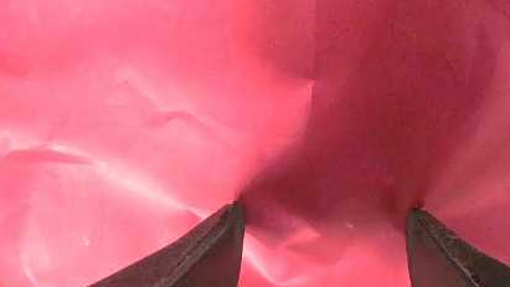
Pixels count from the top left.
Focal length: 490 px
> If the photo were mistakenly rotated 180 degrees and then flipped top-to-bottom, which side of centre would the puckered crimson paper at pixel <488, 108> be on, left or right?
left
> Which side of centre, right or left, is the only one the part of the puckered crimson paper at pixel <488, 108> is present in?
right
